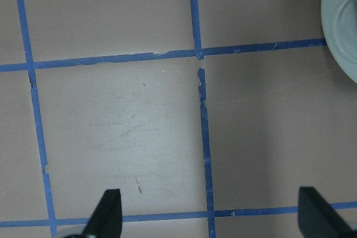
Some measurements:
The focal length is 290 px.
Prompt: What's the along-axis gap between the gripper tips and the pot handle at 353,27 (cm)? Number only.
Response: 14

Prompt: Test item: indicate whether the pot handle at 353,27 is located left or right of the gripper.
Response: right

